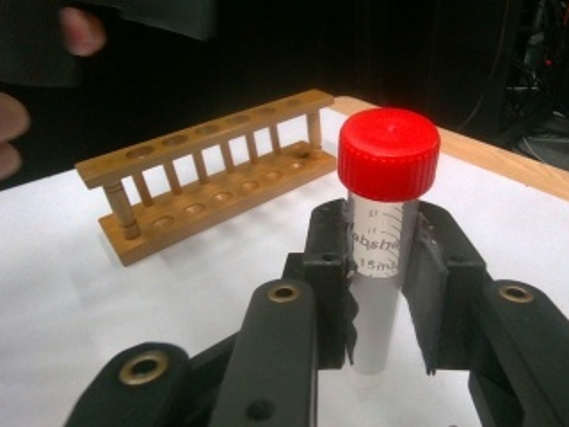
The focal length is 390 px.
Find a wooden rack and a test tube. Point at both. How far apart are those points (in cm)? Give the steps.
Wooden rack: pixel (146, 226), depth: about 34.7 cm
Test tube: pixel (388, 155), depth: about 6.1 cm
Offset across the image: about 18.2 cm
Depth offset = 34.7 - 6.1 = 28.6 cm
Total distance = sqrt(offset across the image^2 + depth offset^2) = sqrt(18.2^2 + 28.6^2) = 33.9 cm
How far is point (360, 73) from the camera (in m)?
1.584
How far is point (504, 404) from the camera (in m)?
0.065
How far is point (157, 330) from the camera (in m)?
0.272
